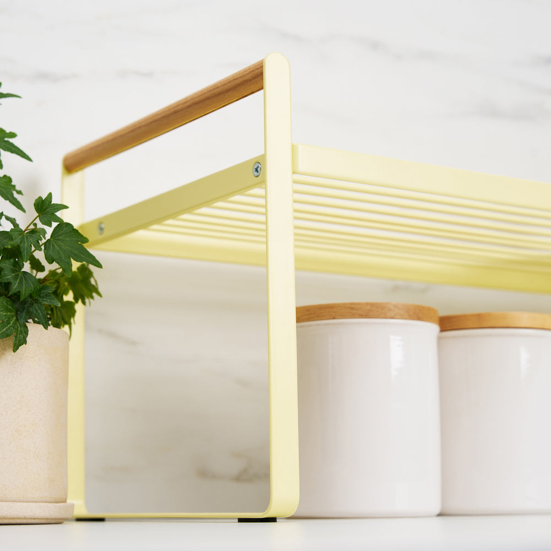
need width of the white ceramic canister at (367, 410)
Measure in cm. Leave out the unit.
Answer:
9.3
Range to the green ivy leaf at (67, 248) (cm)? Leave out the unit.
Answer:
79.9
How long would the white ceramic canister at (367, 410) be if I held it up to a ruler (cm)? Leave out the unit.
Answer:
14.4
